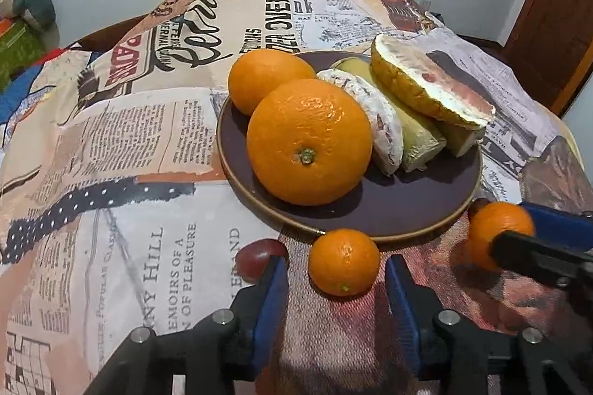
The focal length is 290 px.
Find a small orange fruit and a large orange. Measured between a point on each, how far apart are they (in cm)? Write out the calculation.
Small orange fruit: pixel (343, 258), depth ≈ 12.2 cm
Large orange: pixel (309, 140), depth ≈ 12.9 cm
Difference in the image plane ≈ 5.4 cm
Depth difference = 12.9 − 12.2 = 0.7 cm
Total distance = √(difference in the image plane² + depth difference²) = √(5.4² + 0.7²) = 5.4 cm
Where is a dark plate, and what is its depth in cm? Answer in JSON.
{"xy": [403, 206], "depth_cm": 17.7}
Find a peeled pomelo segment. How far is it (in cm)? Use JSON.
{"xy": [403, 68], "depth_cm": 16.9}
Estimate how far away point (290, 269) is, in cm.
14.3
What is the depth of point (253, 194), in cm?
15.4
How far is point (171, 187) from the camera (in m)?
0.157
